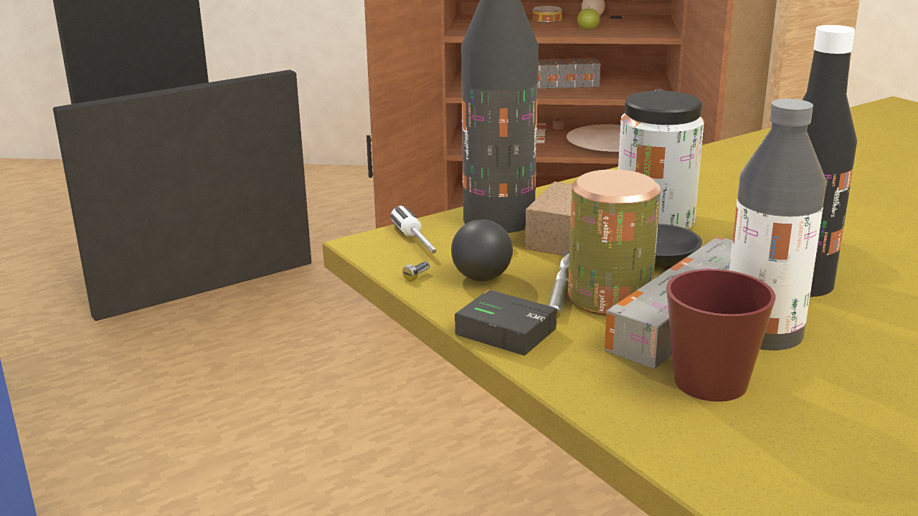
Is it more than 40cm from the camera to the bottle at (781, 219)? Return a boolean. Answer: True
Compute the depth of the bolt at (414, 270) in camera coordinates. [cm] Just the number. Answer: 92.4
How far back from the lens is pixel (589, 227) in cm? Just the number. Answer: 83.5
